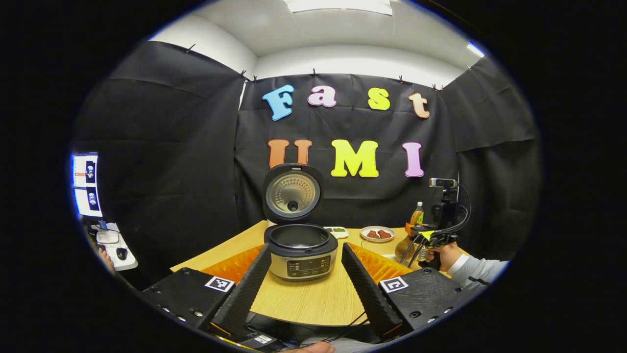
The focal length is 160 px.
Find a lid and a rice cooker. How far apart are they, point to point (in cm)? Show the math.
Lid: at (292, 188), depth ≈ 52.1 cm
Rice cooker: at (297, 236), depth ≈ 49.7 cm
Offset in the image plane ≈ 18.7 cm
Depth offset = 52.1 - 49.7 = 2.4 cm
Total distance = √(offset in the image plane² + depth offset²) = √(18.7² + 2.4²) = 18.9 cm
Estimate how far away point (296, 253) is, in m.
0.351
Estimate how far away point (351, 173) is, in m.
1.059
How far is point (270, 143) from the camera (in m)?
1.095
